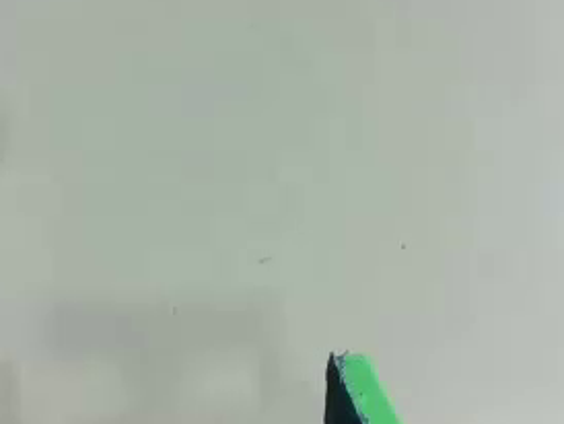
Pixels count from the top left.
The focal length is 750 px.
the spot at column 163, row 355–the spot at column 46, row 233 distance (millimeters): 59
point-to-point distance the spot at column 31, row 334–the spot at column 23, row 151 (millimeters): 63
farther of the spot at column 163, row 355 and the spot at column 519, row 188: spot at column 519, row 188
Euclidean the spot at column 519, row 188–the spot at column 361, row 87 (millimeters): 84
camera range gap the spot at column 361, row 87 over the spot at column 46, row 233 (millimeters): 40
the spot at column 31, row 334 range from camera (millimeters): 242
